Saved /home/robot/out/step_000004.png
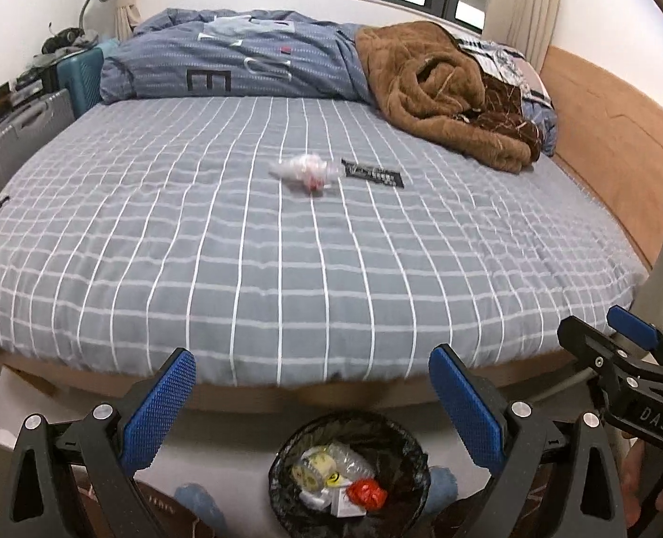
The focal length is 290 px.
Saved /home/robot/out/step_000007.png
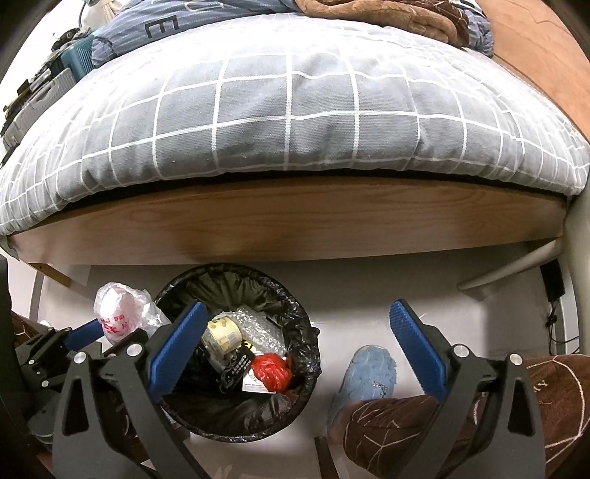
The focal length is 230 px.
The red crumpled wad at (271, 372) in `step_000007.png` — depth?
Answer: 35.9 cm from the camera.
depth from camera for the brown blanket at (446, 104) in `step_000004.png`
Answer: Looks like 75.4 cm.
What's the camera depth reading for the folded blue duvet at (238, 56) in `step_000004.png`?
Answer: Looks like 71.8 cm.
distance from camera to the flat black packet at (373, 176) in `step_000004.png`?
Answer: It's 51.2 cm away.
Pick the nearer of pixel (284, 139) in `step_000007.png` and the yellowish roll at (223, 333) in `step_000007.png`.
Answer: I'd say pixel (284, 139) in `step_000007.png`.
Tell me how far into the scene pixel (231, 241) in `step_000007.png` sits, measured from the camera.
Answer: About 28.3 cm.
